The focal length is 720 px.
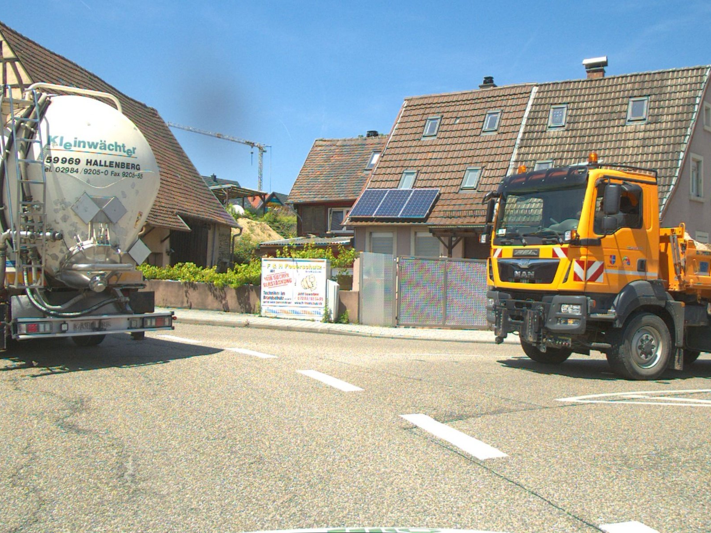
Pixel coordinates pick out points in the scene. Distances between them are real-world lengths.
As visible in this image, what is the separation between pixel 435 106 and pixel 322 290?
40.2ft

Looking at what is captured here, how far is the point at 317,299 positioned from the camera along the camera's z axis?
62.6ft

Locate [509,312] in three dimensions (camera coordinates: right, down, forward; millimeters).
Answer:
(2422, 693, 11307)

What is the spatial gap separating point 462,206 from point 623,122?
6.02 m

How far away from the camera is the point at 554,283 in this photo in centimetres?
1048

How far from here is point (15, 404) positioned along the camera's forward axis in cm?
765

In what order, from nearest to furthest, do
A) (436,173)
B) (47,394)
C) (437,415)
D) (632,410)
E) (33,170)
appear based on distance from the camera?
(437,415)
(632,410)
(47,394)
(33,170)
(436,173)

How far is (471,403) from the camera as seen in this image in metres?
7.79

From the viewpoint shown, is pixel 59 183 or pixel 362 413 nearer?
pixel 362 413

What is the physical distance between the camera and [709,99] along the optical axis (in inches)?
957

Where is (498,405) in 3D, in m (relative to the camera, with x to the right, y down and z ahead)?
(1.52, 1.42, 7.69)

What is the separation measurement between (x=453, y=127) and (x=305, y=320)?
38.2 ft

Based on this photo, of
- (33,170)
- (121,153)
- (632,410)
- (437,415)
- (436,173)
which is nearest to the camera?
(437,415)

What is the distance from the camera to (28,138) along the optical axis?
8986 mm

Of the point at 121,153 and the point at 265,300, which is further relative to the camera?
the point at 265,300

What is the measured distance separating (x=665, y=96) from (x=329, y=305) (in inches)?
544

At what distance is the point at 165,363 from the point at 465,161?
1769 centimetres

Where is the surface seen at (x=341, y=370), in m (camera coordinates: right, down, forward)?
(-0.19, 1.37, 9.91)

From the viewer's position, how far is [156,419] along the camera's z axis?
22.6 ft

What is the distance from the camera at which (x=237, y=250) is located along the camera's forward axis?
36615 millimetres

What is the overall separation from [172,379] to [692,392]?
6.70m

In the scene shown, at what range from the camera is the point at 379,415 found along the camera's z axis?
7023 mm
